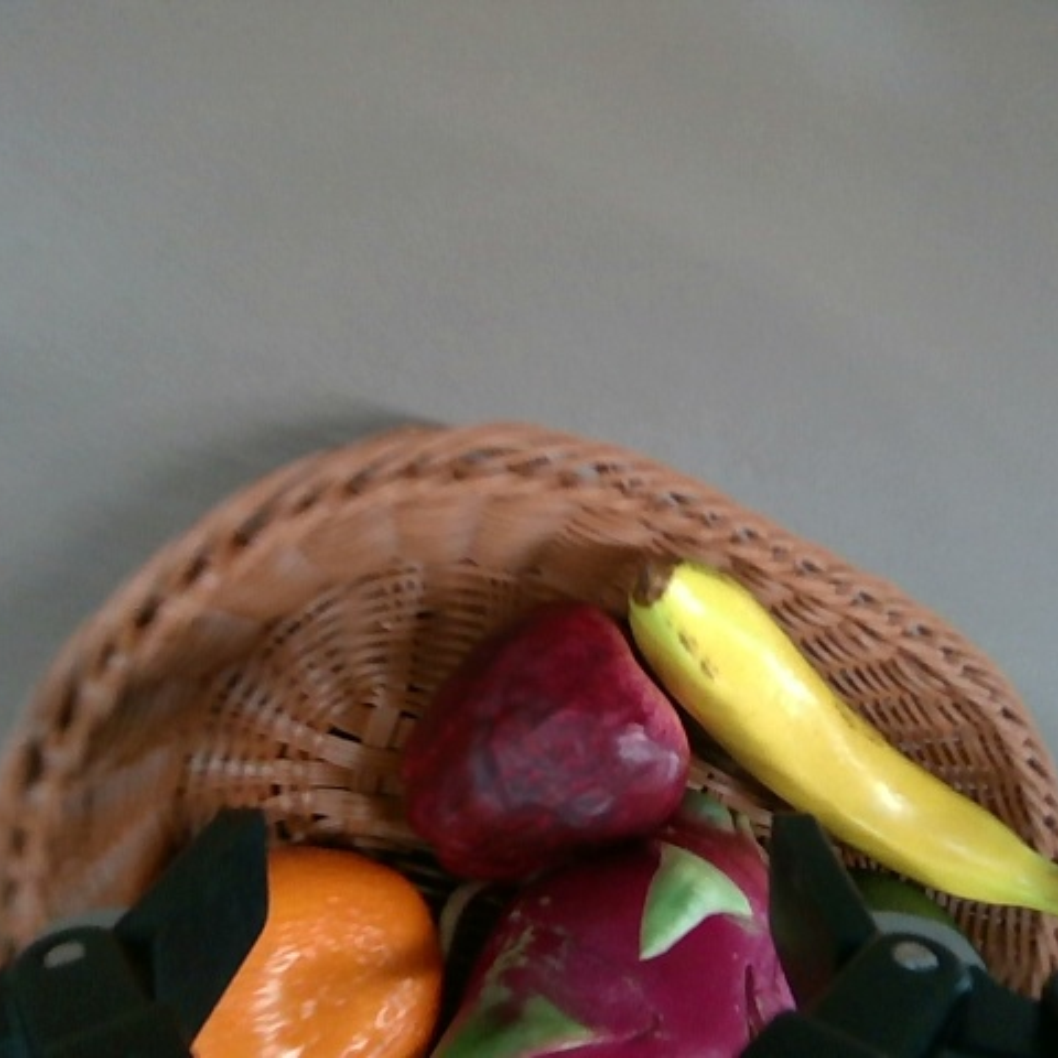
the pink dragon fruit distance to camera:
207 mm.
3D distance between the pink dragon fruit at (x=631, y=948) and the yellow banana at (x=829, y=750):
88 mm.
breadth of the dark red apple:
75 mm.
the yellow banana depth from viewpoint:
257 mm.
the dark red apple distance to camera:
219 mm.
